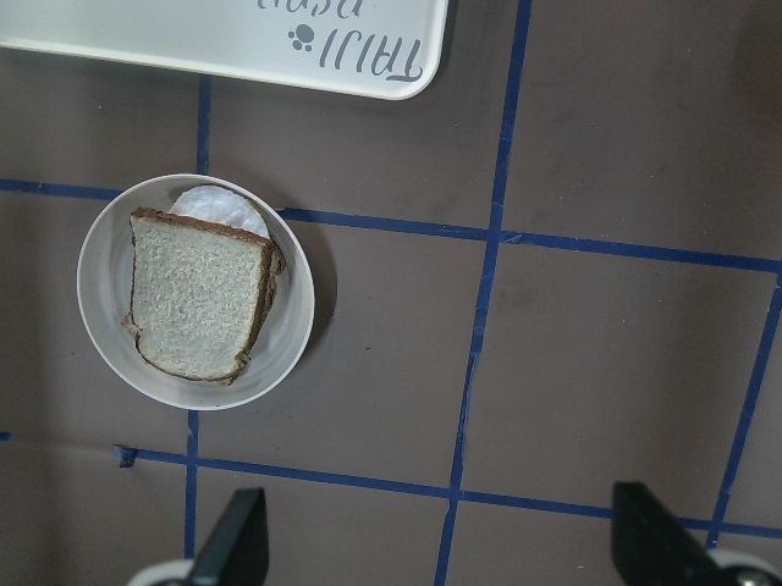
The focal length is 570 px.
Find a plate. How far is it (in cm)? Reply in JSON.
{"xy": [104, 277], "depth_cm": 48.6}
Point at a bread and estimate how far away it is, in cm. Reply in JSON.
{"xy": [202, 296], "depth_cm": 46.3}
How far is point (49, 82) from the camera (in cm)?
46.7
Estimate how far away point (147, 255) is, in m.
0.451
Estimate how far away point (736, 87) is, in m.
0.436
